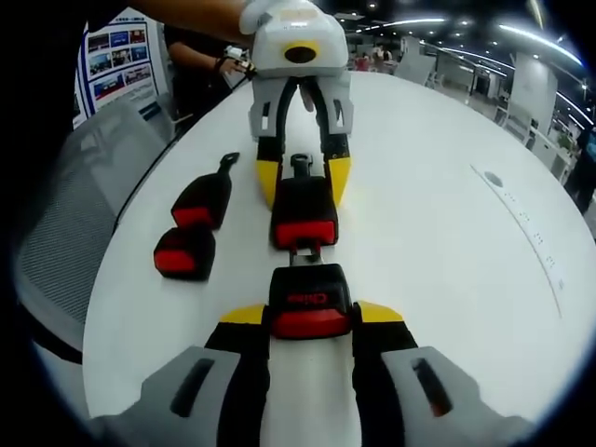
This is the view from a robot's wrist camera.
Checking the point at (457, 309) against the point at (271, 119), the one with less depth is the point at (457, 309).
From the lens, the point at (439, 312) is about 0.109 m away.
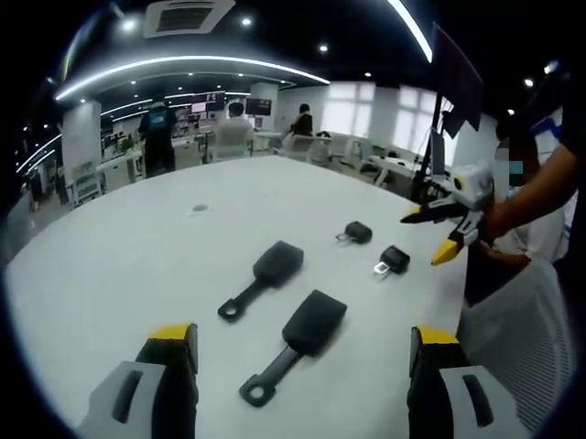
Checking the point at (376, 111) against the point at (244, 147), the one with less depth is the point at (244, 147).
From the lens, the point at (298, 355) is about 0.188 m away.
